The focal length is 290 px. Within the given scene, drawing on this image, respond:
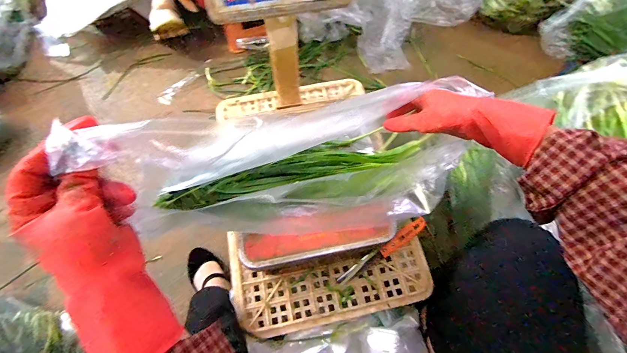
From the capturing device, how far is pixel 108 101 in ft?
3.167

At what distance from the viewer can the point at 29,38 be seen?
1.093 m

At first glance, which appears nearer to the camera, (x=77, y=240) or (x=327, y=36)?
(x=77, y=240)

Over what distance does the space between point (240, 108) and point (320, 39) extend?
0.430 metres

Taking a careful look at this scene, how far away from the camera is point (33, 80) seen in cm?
101.1

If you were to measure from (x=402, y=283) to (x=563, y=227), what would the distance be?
32.3cm

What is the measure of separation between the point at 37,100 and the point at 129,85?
0.860 ft

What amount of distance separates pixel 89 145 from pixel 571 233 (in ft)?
1.500

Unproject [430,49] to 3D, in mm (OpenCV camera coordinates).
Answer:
(468, -506, 1170)

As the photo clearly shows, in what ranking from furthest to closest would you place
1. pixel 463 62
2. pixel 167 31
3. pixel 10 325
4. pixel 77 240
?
pixel 463 62, pixel 167 31, pixel 10 325, pixel 77 240

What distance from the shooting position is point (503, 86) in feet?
3.547

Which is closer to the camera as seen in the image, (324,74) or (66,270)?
(66,270)

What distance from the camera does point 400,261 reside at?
60.0 cm

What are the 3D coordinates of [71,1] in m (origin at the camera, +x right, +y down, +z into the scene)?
(-0.878, -0.634, 1.064)

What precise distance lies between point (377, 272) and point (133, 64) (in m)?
1.055

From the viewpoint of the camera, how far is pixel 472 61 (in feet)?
3.675

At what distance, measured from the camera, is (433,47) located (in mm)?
1161

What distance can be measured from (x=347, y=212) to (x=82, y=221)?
40.7 centimetres

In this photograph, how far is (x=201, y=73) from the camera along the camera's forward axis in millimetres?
1020

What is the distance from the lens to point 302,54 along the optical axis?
1.012 meters

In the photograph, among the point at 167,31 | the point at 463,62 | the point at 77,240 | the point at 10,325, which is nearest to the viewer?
the point at 77,240

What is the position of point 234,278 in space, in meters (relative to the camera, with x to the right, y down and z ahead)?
(-0.159, 0.203, 0.586)

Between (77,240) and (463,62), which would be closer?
(77,240)
